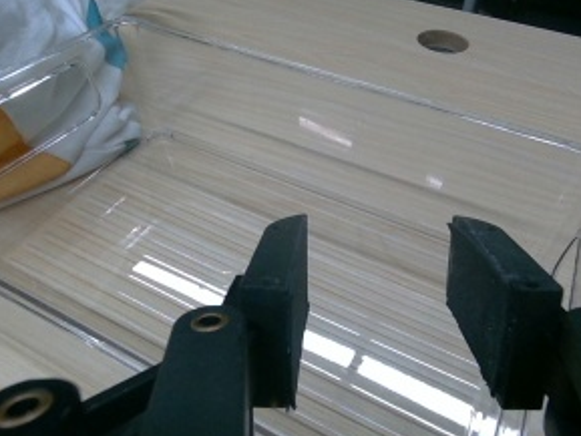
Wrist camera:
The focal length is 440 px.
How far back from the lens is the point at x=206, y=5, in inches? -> 18.3
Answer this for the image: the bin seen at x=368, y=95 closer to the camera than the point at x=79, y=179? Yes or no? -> No
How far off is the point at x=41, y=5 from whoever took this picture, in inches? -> 9.3
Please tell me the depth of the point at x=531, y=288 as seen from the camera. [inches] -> 2.6
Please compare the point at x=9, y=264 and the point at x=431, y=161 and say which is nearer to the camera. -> point at x=9, y=264
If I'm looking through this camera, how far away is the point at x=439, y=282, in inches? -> 8.6
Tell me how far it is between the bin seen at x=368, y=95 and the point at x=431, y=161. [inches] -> 3.5
